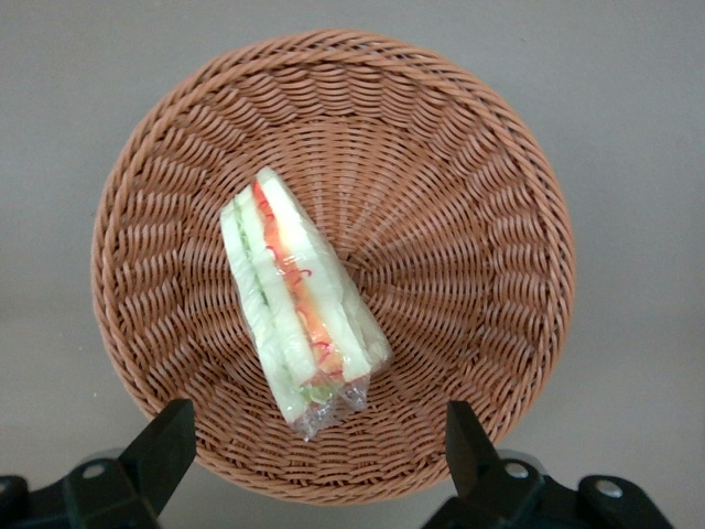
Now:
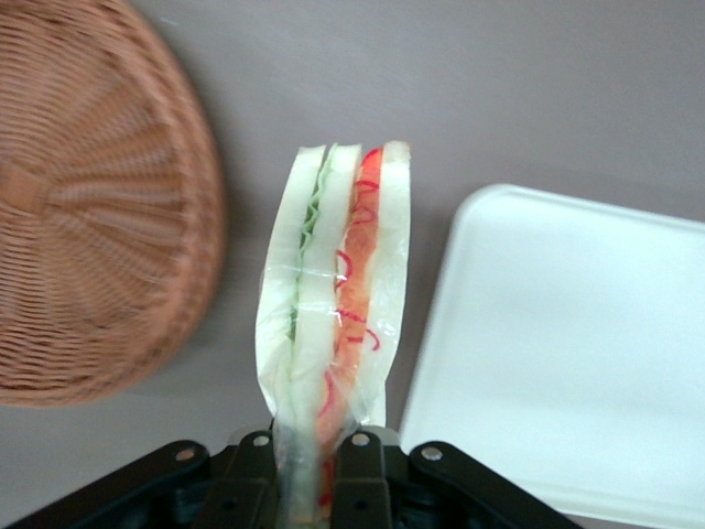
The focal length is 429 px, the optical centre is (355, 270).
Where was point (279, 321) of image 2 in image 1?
moved
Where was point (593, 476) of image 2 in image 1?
out of view
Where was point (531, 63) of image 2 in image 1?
out of view
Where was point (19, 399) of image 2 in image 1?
[373, 494]
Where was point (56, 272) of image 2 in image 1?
hidden
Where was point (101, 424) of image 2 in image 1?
[407, 508]
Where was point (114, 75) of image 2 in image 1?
[405, 149]
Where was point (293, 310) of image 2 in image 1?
moved
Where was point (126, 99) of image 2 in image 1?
[419, 168]
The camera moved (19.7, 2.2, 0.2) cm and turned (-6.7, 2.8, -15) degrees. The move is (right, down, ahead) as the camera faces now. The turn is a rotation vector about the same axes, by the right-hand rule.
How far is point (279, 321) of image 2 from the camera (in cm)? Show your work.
Same point in image 1: it moved, so can't triangulate
Estimated depth ~ 13.5 cm
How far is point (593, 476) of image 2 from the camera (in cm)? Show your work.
Same point in image 1: out of view, so can't triangulate
Estimated depth ~ 37.2 cm
